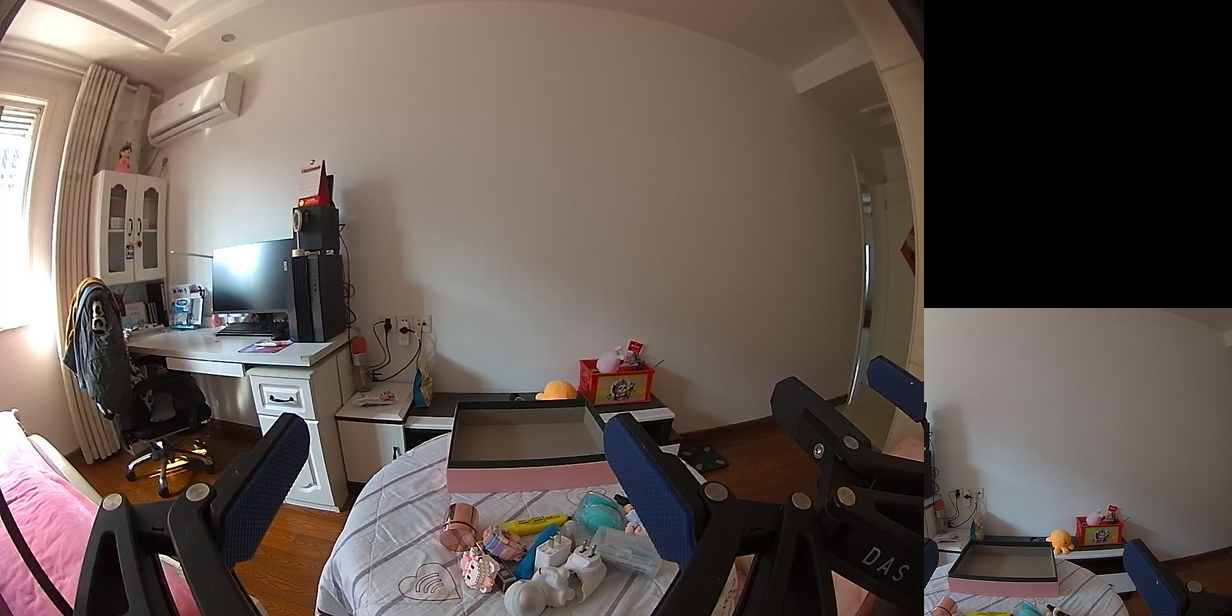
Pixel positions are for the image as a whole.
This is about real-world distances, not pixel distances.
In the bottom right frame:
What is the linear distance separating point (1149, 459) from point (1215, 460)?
853 mm

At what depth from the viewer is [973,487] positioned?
5.124ft

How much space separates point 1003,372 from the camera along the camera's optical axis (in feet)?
5.280

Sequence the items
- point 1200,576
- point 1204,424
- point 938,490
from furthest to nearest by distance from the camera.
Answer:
point 1204,424 → point 1200,576 → point 938,490

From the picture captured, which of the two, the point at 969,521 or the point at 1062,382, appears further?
the point at 1062,382

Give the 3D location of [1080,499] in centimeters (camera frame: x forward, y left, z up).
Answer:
(172.3, -2.7, -29.2)

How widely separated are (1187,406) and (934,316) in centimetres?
257.5

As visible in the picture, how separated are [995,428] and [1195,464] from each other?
1829 millimetres

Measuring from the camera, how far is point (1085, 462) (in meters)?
1.730

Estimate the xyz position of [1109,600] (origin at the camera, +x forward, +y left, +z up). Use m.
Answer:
(0.460, -0.094, -0.330)

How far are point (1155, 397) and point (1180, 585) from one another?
2.005 metres

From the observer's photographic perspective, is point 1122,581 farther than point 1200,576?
No

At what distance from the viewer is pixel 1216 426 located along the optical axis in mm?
2002

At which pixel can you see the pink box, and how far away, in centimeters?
(1003,587), 44.8 centimeters

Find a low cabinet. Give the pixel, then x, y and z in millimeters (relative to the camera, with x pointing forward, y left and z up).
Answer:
[1098, 553], at (1396, -158, -606)

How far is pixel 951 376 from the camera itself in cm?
152.3

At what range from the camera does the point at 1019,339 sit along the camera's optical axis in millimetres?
1630

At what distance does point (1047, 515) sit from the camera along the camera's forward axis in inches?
65.88

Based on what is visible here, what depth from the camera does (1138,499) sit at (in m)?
1.820
